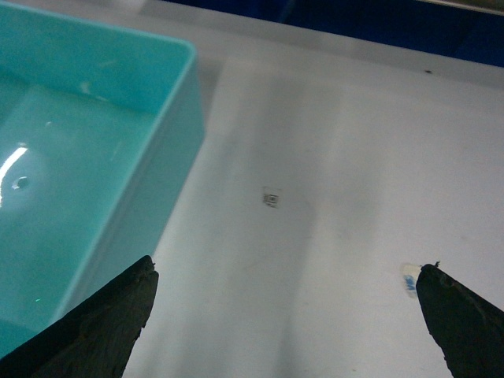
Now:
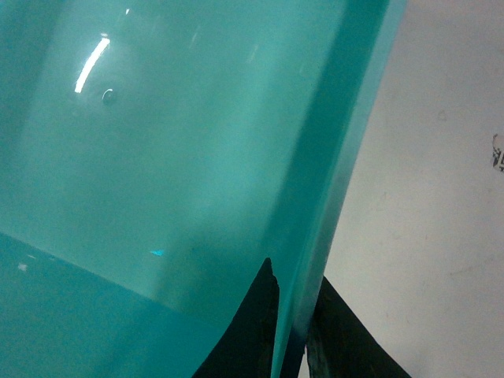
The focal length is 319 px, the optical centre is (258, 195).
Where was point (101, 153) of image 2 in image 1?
out of view
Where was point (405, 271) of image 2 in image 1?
[217, 271]
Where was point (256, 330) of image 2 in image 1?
on the gripper
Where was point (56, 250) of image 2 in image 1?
out of view
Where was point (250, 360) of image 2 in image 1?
on the gripper
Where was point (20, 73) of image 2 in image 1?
out of view
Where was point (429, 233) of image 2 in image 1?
[231, 246]
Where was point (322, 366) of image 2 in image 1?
on the gripper
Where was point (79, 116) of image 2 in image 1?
out of view
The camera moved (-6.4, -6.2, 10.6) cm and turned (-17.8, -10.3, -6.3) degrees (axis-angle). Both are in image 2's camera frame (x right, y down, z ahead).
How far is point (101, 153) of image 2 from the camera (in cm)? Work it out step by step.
Same point in image 1: out of view, so can't triangulate
Depth by eye ≈ 19.8 cm
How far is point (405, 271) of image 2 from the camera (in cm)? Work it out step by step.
Same point in image 1: (217, 271)
Lens distortion: small
Corrected for the turn = (217, 271) rotated by (17.8, 10.3, 6.3) degrees = (273, 169)
Shift in x = 273 - 405 = -132 px
Pixels from centre = 273 - 258 = 15 px
Depth = (focal length · move right - pixels from centre · move ahead) / shift = (319 · (-6.4) - 15 · 10.6) / (-132) = (-2041.6 - 159) / (-132) = -2200.6 / (-132) = 16.7 cm
